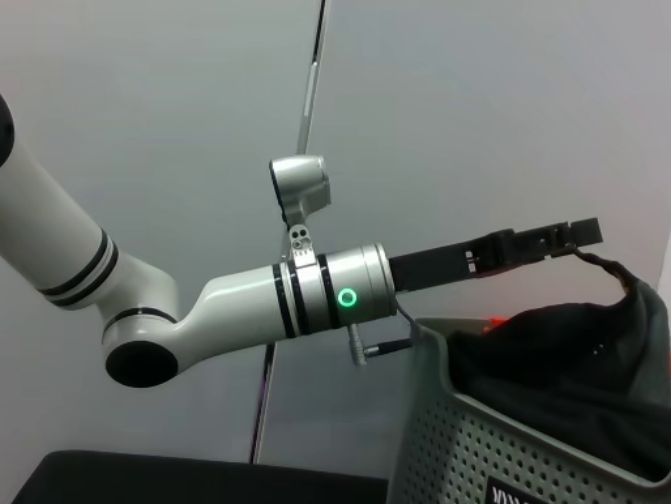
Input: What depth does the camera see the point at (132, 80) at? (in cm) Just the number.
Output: 72.0
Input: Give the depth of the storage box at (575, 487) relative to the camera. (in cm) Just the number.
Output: 50.3
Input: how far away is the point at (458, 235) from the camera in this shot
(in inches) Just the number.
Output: 31.2
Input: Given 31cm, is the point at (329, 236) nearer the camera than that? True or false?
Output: False
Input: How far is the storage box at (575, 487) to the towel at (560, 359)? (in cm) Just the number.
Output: 11.3
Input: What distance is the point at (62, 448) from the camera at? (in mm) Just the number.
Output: 752
